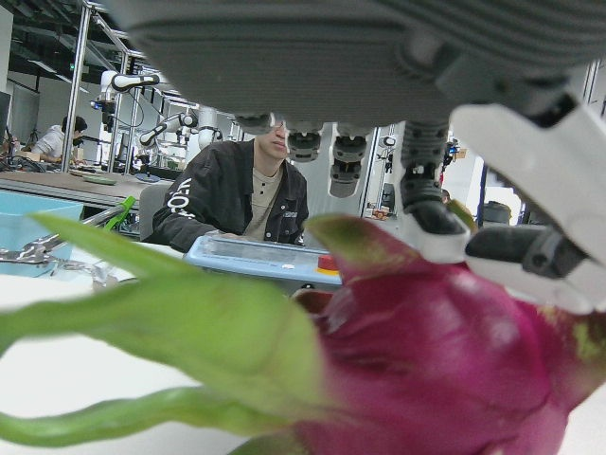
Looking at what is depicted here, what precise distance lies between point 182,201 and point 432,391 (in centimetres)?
117.5

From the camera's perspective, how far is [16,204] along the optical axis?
72.2 centimetres

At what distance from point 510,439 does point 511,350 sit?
0.079ft

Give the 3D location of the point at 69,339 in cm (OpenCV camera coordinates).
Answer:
(-15.0, 7.3, 27.9)

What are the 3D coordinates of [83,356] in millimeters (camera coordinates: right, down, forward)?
(-131, 78, 260)

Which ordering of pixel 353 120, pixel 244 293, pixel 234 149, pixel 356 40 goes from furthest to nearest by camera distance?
pixel 234 149 → pixel 244 293 → pixel 353 120 → pixel 356 40

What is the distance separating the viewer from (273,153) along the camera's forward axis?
1.35 m

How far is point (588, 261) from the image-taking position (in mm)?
96

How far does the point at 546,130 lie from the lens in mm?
74

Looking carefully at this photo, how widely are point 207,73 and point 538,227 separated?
0.10m

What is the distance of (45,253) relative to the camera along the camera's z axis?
43.9 centimetres

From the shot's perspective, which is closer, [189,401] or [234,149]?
[189,401]

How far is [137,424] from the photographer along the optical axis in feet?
0.45

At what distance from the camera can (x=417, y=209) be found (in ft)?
0.51

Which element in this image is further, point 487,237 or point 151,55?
point 487,237

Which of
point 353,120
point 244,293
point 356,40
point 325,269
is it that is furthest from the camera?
point 325,269

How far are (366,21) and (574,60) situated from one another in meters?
0.03

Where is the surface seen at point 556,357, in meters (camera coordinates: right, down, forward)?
(0.073, 0.038, 0.126)

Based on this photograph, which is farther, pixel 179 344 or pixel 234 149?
pixel 234 149

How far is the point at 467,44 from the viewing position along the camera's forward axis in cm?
6.7

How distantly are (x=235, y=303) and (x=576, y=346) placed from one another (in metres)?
0.10

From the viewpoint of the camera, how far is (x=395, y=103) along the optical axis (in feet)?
0.29

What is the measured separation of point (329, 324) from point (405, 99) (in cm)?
7.3
